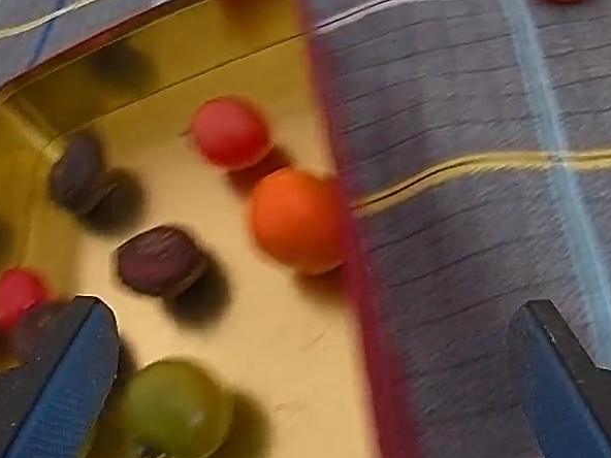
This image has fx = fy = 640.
To make the orange fruit seen at (292, 208)'s bounding box enclose the dark brown fruit seen at (160, 264) as well, do you extend it on the right or left side?
left
To get the dark brown fruit seen at (160, 264) out of the picture by the shortest sideways route, do I slide it right or left?
left
